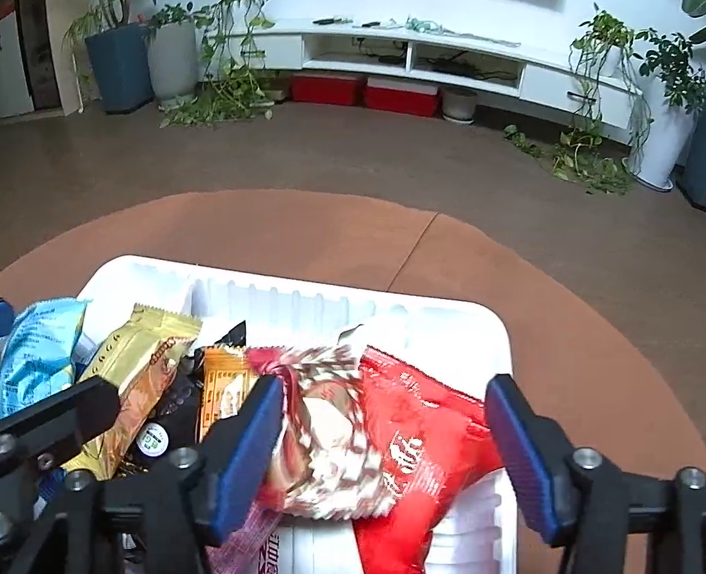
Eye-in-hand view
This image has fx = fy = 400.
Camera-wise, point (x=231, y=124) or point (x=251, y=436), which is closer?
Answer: Point (x=251, y=436).
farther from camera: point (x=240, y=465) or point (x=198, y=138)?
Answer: Point (x=198, y=138).
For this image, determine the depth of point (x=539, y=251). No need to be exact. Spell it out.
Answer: One hundred seventeen centimetres.
